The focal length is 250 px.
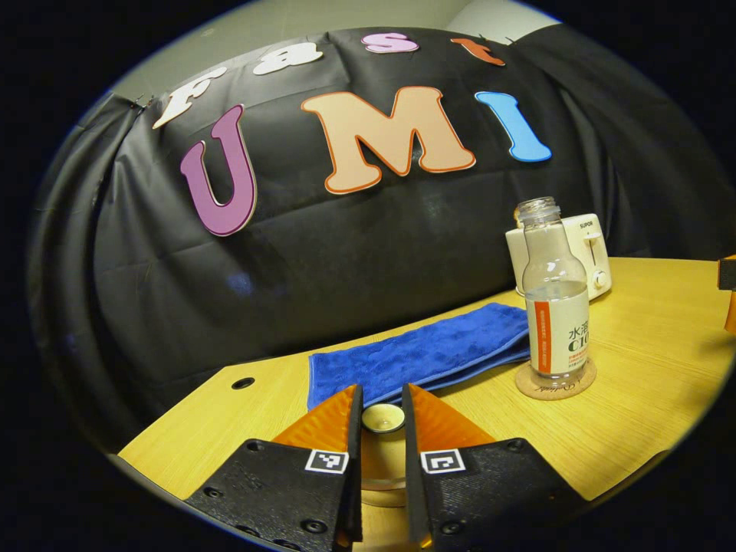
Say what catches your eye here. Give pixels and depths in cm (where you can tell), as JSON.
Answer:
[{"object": "white toaster", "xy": [595, 253]}, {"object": "folded blue towel", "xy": [423, 352], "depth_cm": 28.9}, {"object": "uncapped water bottle", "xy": [556, 307]}, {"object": "teacup lid", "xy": [382, 418]}, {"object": "round cork coaster", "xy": [530, 387], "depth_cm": 17.6}]

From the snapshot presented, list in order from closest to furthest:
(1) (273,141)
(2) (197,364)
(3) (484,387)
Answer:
(3) (484,387)
(1) (273,141)
(2) (197,364)

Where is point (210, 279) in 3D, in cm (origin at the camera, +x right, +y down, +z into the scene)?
(-36.8, 0.7, 48.7)

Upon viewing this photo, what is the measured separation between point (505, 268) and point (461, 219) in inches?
6.73

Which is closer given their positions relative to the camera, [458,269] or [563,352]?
[563,352]

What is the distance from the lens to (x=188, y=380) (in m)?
0.458

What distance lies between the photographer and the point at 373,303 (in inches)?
20.25

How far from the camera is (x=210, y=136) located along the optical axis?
40.1 centimetres

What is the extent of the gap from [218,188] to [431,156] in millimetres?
476

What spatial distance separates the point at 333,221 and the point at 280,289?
19.4cm

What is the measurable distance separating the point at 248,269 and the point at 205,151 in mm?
354

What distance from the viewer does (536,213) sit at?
15.7 centimetres

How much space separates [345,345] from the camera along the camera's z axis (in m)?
0.488

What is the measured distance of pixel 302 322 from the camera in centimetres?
51.5

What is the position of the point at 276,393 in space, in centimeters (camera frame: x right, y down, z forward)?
(-14.6, 20.6, 32.3)

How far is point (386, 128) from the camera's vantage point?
1.465 feet

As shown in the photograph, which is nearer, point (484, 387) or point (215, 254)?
point (484, 387)

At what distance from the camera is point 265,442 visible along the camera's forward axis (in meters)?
0.066
